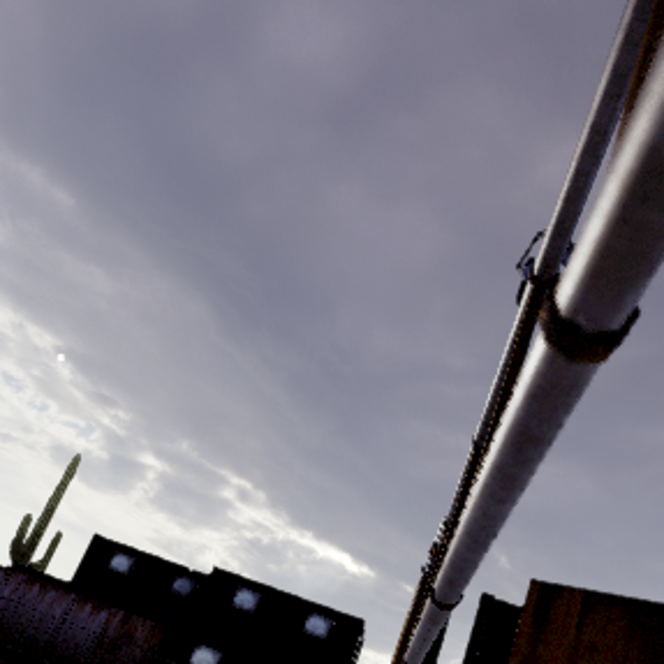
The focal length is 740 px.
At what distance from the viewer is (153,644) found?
2340 cm

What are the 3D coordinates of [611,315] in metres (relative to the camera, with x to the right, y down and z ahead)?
(0.12, 0.00, 0.32)

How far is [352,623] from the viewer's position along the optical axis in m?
25.9

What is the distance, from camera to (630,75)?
2.65ft

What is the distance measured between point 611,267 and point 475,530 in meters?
0.36

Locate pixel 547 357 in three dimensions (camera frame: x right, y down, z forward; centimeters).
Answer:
(11, 1, 37)

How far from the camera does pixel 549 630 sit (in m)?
3.44

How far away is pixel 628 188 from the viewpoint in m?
0.27

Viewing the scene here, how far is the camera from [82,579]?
29.5 m

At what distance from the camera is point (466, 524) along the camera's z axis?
2.01ft

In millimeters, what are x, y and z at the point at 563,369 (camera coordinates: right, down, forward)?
(114, 20, 363)

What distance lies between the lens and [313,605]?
2633cm

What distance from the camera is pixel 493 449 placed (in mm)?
491
